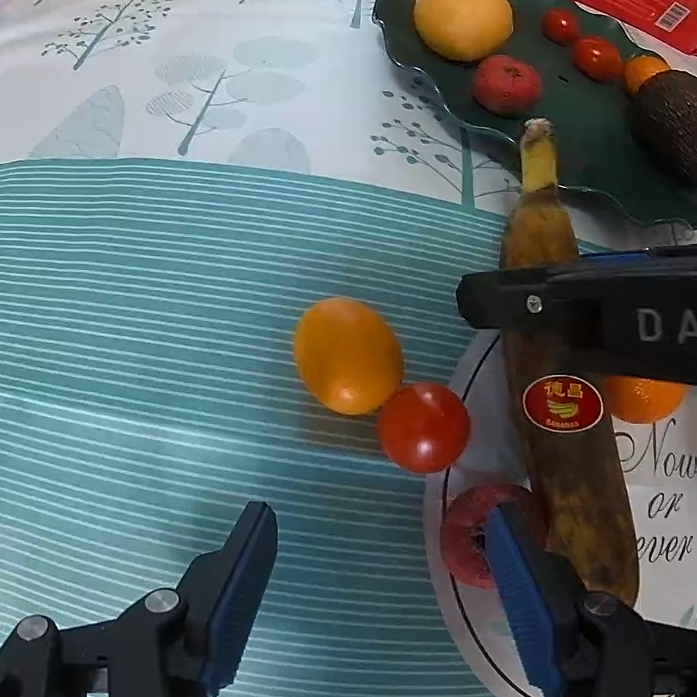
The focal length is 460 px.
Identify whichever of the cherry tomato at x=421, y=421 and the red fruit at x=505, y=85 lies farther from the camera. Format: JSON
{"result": "red fruit"}
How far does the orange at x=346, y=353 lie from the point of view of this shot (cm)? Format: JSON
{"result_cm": 13}
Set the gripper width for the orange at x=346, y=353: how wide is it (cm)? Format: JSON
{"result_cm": 3}
